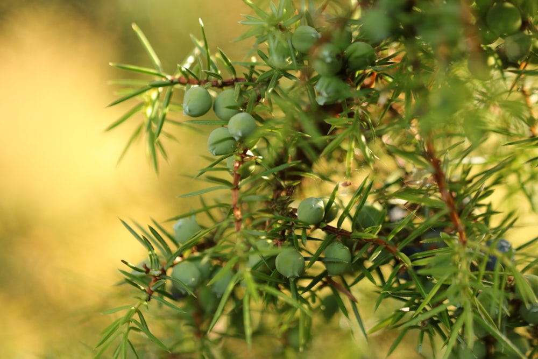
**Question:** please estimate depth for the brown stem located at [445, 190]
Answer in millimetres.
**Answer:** 122 millimetres

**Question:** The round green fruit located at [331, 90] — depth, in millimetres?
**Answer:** 130 millimetres

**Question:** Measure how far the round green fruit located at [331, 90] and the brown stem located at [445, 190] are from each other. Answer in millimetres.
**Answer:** 30 millimetres

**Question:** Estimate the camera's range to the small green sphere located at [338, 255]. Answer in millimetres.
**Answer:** 139 millimetres

